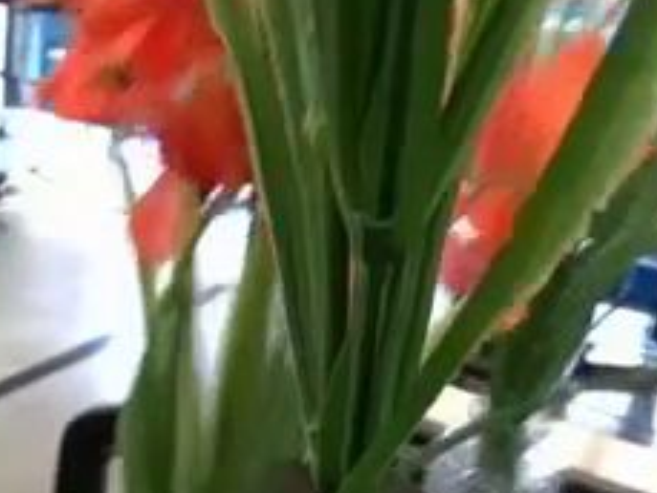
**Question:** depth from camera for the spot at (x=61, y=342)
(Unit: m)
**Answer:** ~2.841 m

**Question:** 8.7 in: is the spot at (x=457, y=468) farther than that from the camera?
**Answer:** yes

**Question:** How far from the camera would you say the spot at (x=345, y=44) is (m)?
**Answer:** ~0.091 m

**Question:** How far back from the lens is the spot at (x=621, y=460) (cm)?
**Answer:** ~65.1 cm

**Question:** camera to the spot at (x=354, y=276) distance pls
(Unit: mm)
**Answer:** ~98 mm

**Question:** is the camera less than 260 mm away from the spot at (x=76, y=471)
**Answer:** no

